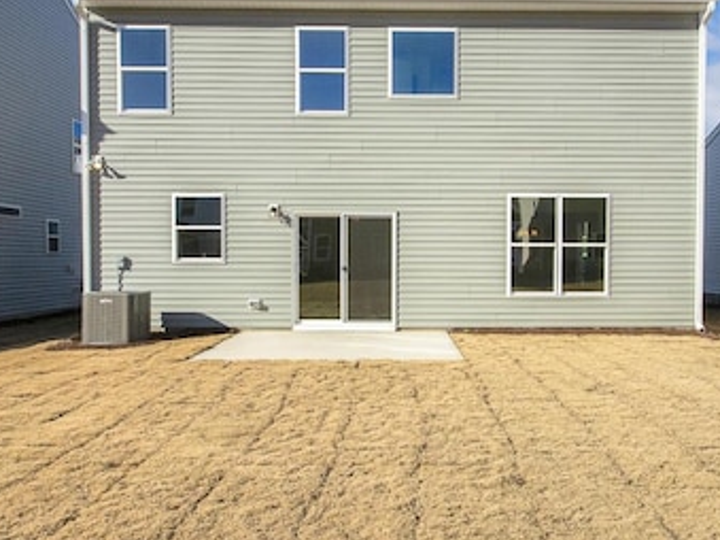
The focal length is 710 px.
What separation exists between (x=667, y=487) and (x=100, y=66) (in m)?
10.9

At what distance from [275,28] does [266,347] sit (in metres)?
5.34

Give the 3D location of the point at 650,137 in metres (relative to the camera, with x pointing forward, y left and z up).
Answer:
(11.60, -4.87, 2.22)

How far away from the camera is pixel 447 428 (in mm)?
5554

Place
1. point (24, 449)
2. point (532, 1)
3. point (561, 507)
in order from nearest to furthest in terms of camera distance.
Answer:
point (561, 507) → point (24, 449) → point (532, 1)

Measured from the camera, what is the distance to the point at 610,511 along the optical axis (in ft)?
12.2

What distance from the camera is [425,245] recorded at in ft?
38.4

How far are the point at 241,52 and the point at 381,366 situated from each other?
6173mm

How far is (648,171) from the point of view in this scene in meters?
11.6

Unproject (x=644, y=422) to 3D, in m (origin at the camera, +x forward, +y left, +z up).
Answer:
(5.63, -2.33, -1.24)

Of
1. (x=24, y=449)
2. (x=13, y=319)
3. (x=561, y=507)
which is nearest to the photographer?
(x=561, y=507)

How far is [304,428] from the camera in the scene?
18.5ft

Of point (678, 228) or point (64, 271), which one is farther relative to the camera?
point (64, 271)

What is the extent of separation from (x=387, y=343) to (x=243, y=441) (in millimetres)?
5246

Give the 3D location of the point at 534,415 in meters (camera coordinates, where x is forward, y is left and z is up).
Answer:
(5.92, -1.48, -1.23)

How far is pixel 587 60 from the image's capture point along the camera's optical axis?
11629mm

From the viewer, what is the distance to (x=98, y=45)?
1196cm

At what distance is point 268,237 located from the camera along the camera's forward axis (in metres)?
11.8

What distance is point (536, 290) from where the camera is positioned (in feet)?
38.3

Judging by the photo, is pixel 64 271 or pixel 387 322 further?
pixel 64 271

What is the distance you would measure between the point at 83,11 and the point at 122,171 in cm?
257

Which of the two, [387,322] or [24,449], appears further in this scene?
[387,322]

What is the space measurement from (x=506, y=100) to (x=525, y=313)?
11.6ft
